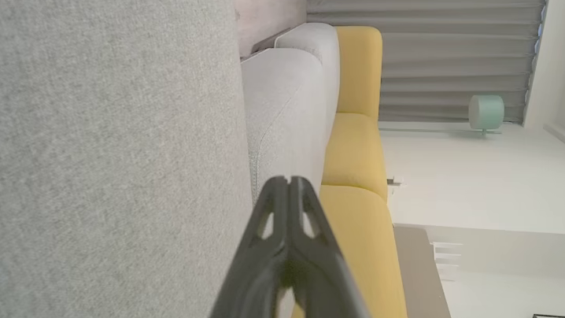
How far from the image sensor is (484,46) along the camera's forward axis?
3.359m

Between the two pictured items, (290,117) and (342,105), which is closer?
(290,117)

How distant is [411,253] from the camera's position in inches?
70.97

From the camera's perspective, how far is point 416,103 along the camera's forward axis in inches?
143.00

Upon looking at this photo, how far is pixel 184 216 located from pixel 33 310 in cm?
10.9

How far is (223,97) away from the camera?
30.8cm

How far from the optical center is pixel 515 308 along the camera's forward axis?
180.5 centimetres

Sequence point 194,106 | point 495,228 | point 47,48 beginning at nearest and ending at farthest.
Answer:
point 47,48 < point 194,106 < point 495,228

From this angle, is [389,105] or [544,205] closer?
[544,205]

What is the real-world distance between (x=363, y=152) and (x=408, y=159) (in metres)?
0.859

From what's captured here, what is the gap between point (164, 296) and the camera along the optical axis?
0.705 ft

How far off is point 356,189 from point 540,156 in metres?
1.935

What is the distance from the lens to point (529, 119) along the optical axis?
3.476 metres

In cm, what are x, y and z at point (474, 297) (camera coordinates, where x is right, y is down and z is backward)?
(95.4, 68.5, -187.8)

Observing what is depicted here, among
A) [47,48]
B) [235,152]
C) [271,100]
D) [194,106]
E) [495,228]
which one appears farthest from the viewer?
[495,228]

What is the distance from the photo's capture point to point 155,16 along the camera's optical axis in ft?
0.652

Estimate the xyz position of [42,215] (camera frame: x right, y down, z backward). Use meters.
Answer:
(-0.083, 0.020, -0.132)

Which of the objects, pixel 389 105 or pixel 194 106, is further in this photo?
pixel 389 105

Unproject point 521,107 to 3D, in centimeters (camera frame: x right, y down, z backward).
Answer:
(221.8, -48.0, -350.9)

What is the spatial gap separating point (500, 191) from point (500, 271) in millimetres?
539

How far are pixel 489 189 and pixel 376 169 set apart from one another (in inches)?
36.30

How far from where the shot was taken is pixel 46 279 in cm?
13.5

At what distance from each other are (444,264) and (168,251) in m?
2.085
